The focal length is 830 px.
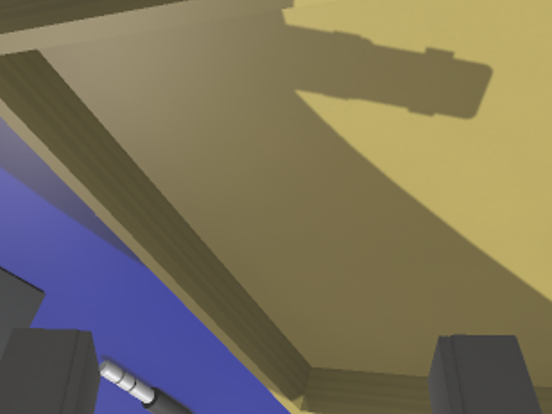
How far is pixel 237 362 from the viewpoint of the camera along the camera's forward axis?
319 mm

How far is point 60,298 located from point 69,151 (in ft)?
0.45

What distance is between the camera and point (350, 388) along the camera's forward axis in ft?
0.92

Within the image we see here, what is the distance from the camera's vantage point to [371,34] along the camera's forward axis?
151 millimetres

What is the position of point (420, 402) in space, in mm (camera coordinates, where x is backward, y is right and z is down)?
(-267, 46, 62)

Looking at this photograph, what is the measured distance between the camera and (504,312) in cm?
22.2

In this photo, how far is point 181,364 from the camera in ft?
1.11

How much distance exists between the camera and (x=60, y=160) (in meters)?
0.19

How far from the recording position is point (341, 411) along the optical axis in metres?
0.28

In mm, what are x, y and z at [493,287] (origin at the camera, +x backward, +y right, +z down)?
(-213, 56, 21)

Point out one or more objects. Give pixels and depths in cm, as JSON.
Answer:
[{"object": "tray", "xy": [400, 140], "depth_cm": 17.4}, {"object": "plug", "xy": [151, 398], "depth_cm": 36.7}]

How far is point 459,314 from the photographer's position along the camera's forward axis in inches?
9.07
